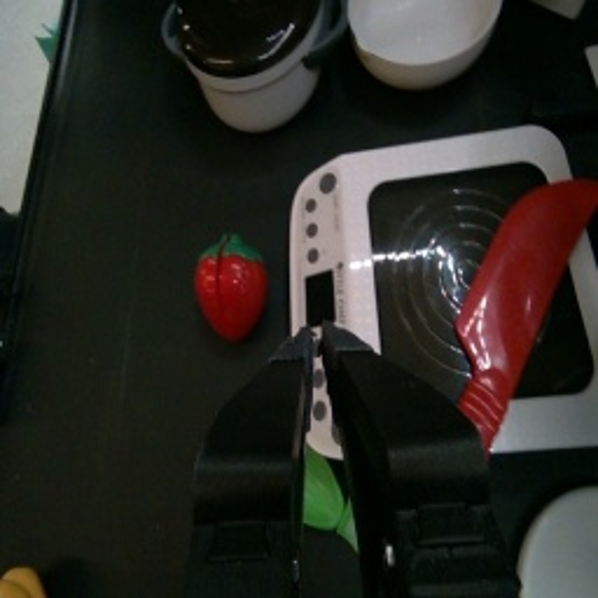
Width-wise, the strawberry comes in at 4.7 centimetres.
Between the white pot and the knife, the one closer to the camera is the knife.
